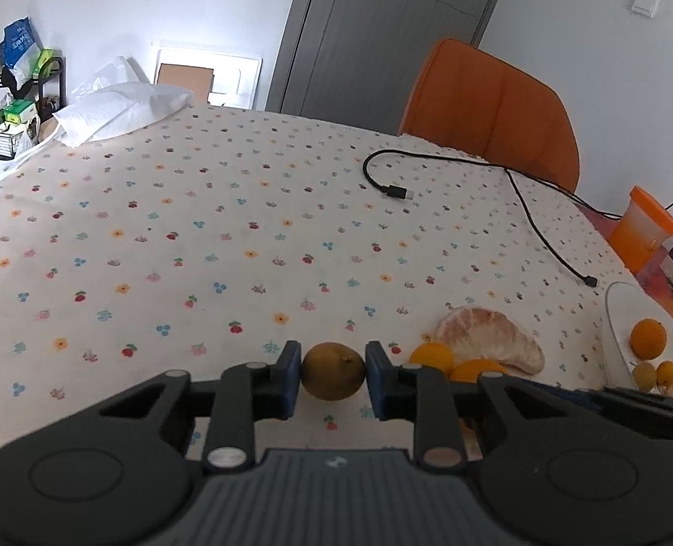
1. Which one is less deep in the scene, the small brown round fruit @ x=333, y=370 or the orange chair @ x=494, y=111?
small brown round fruit
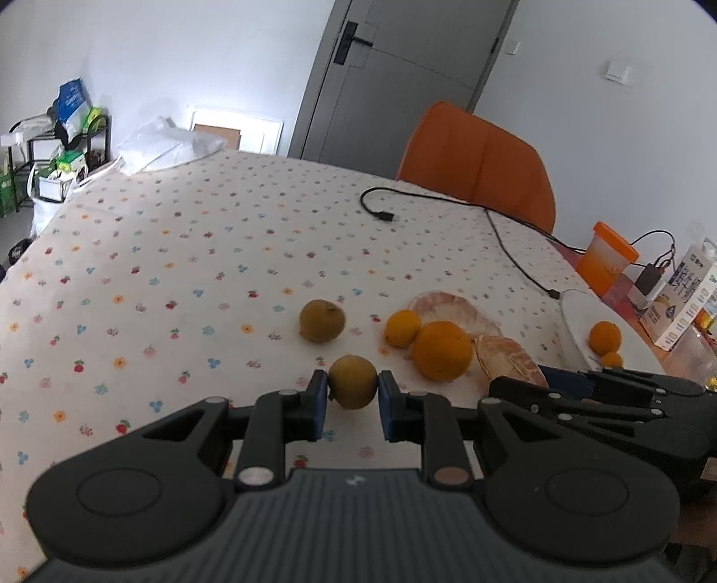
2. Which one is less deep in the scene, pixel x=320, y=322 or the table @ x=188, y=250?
pixel x=320, y=322
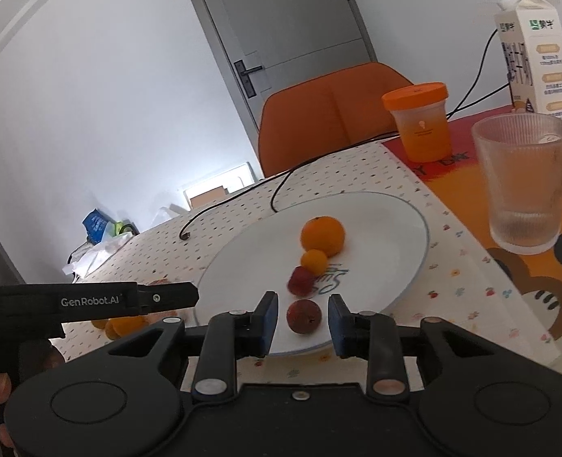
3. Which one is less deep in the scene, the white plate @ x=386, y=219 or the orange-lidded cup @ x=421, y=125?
white plate
